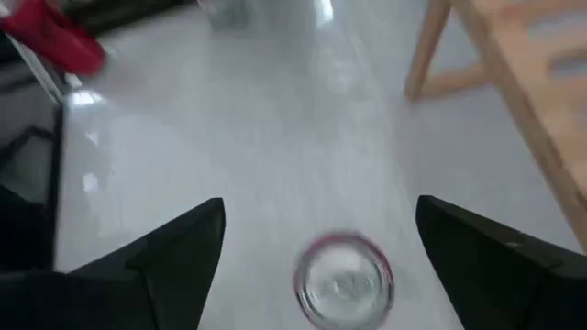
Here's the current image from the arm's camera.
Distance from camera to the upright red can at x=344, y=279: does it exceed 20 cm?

Yes

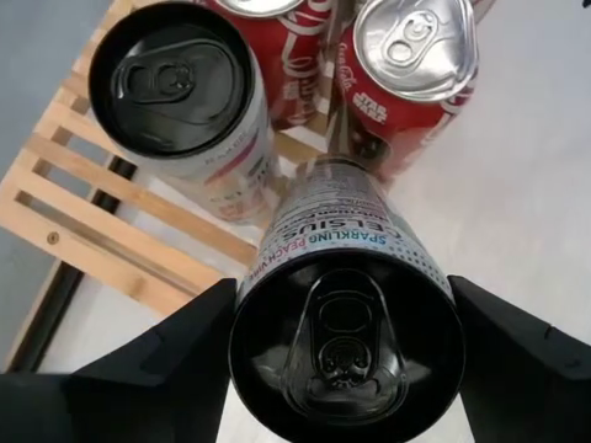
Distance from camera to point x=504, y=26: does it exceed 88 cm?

No

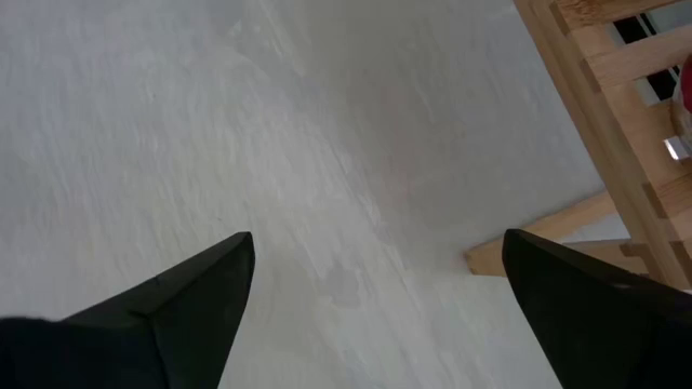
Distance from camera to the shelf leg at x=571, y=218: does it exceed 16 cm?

Yes

